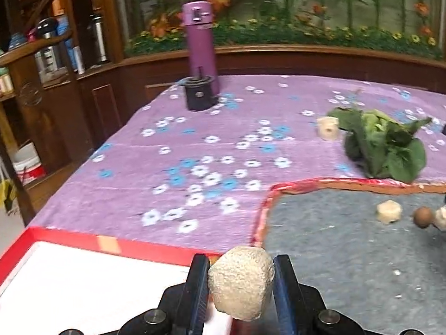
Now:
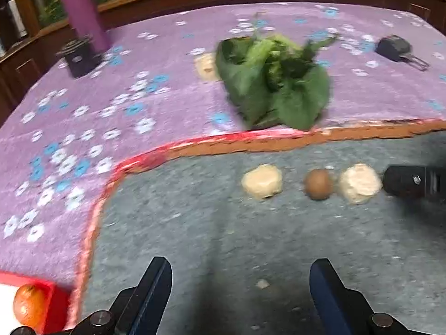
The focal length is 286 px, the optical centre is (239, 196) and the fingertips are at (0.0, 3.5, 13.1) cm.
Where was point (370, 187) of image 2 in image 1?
out of view
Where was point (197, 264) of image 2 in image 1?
[352, 258]
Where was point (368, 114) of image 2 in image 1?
[444, 178]
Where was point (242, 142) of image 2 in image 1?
[369, 185]
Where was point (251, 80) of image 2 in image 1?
[375, 144]
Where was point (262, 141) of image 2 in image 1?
[381, 186]
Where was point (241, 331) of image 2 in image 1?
[387, 300]
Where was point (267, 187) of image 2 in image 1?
[393, 215]
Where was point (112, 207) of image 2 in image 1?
[278, 214]
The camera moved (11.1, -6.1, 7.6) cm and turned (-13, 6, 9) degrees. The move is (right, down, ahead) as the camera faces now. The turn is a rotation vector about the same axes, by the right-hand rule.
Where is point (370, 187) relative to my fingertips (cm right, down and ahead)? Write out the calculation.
Same point in image 1: out of view, so can't triangulate
Depth ≈ 19.3 cm
Right of the camera ≈ 9.5 cm
Down from the camera ≈ -0.6 cm
Offset = (right, down, depth) − fingertips = (9.5, -0.6, 19.3) − (0.0, 3.5, 13.1) = (9.5, -4.1, 6.2) cm
Between the fingers? no
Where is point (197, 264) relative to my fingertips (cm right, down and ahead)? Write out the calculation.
Same point in image 1: (352, 258)
Lens distortion: too large to triangulate
Depth ≈ 18.8 cm
Right of the camera ≈ -2.9 cm
Down from the camera ≈ 4.6 cm
Offset = (right, down, depth) − fingertips = (-2.9, 4.6, 18.8) − (0.0, 3.5, 13.1) = (-2.9, 1.1, 5.7) cm
Between the fingers? no
